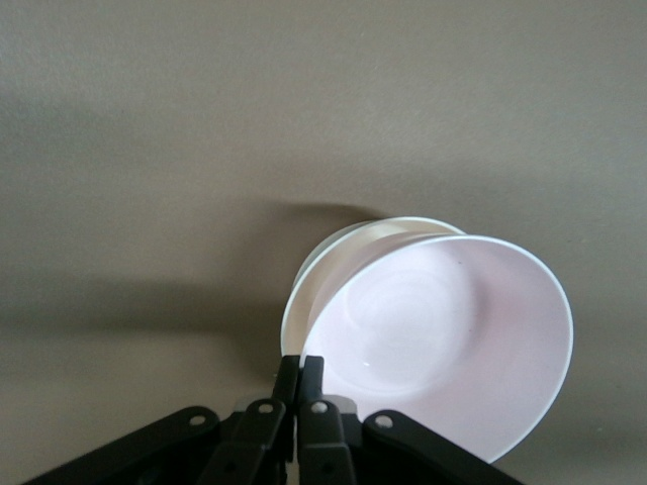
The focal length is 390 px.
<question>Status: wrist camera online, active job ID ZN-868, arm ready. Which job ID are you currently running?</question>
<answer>The active job ID is ZN-868.</answer>
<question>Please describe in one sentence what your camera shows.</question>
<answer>A pale pink bowl rests partly inside a cream-white one on a plain beige-grey surface, with black gripper fingers in front of them.</answer>
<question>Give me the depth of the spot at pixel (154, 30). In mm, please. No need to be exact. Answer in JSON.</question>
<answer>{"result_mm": 177}</answer>
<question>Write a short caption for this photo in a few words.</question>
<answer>Gripper at two nested pale bowls</answer>
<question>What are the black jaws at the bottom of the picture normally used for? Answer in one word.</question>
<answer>Gripping</answer>
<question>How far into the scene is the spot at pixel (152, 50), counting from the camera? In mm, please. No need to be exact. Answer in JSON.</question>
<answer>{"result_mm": 179}</answer>
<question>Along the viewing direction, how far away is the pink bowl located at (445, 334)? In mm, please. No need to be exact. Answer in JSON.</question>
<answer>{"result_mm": 203}</answer>
